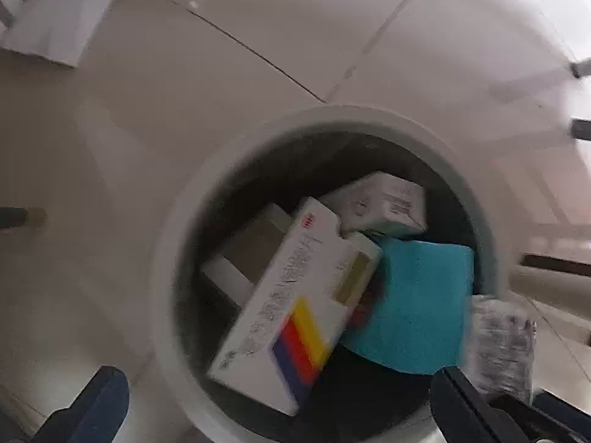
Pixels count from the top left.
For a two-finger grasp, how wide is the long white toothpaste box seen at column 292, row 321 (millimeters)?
Approximately 72 millimeters
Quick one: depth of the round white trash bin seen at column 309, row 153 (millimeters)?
Approximately 284 millimeters
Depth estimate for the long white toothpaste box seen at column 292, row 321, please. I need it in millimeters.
Approximately 276 millimeters
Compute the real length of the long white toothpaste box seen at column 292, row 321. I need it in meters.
Approximately 0.14 meters
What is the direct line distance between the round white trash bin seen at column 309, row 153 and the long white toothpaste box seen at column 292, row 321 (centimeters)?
Approximately 13 centimeters
